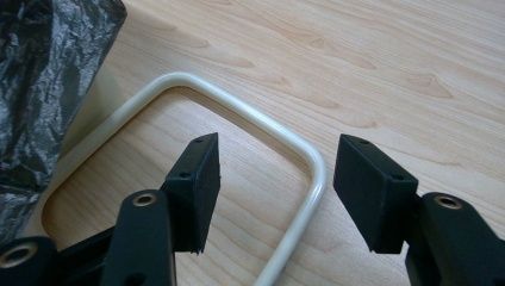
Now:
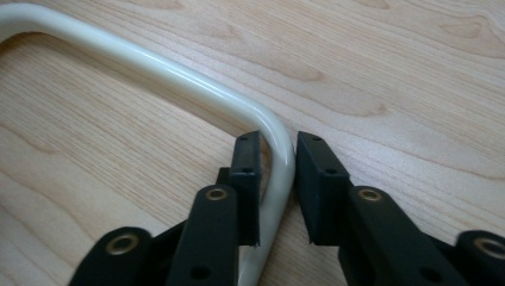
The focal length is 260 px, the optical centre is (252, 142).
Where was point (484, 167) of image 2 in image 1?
[435, 157]
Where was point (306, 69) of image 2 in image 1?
[328, 101]
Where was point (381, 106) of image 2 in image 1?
[373, 122]
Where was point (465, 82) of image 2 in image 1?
[423, 110]
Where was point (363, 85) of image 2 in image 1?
[362, 110]
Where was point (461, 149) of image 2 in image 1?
[422, 147]
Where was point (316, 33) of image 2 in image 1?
[333, 82]
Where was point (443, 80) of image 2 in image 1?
[410, 109]
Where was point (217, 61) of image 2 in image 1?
[276, 96]
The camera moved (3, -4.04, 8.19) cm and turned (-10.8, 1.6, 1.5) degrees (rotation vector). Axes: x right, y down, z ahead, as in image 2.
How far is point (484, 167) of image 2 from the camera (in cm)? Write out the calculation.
Match in image 1: (435, 157)
Lens distortion: small
Corrected for the turn = (435, 157) rotated by (10.8, -1.6, -1.5) degrees = (426, 103)
Shift in y = 103 - 167 = -64 px
Pixels from centre = 103 - 142 = -39 px
Depth = (focal length * move down - pixels from centre * move ahead) / shift = (260 * (-4.04) - (-39) * 8.19) / (-64) = (-1050.4 - (-319.41)) / (-64) = -730.99 / (-64) = 11.4 cm
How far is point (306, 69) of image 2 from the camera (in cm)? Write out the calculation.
Match in image 1: (328, 101)
Lens distortion: small
Corrected for the turn = (328, 101) rotated by (10.8, -1.6, -1.5) degrees = (322, 47)
Shift in y = 47 - 69 = -22 px
Pixels from centre = 47 - 142 = -95 px
Depth = (focal length * move down - pixels from centre * move ahead) / shift = (260 * (-4.04) - (-95) * 8.19) / (-22) = (-1050.4 - (-778.05)) / (-22) = -272.35 / (-22) = 12.4 cm
